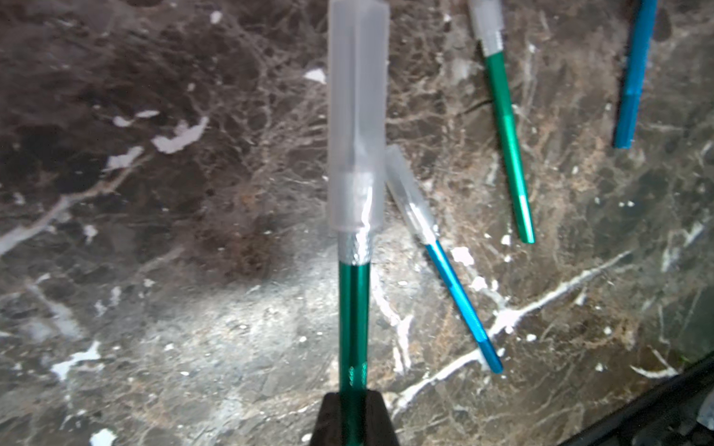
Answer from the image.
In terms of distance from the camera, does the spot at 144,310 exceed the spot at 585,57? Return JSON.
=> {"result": false}
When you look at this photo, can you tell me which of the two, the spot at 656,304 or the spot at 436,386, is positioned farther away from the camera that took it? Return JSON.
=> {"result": "spot at 656,304"}
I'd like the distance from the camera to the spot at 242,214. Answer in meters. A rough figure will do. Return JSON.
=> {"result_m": 0.13}
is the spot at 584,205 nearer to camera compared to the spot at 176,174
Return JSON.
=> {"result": false}
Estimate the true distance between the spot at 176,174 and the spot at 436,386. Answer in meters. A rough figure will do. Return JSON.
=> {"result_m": 0.17}
